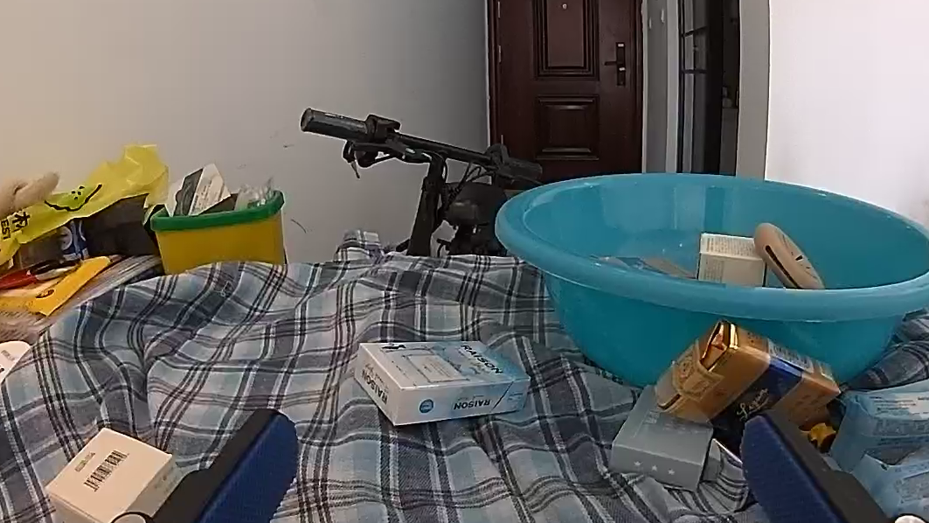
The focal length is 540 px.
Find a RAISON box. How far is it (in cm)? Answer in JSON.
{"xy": [445, 380], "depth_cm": 28.0}
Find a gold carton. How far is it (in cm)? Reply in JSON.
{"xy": [740, 380], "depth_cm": 23.2}
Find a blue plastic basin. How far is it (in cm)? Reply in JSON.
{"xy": [710, 305], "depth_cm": 23.1}
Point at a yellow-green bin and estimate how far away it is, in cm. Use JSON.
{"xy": [220, 236], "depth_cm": 45.6}
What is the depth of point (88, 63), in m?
0.550
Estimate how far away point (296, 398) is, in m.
0.310
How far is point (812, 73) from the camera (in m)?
1.396
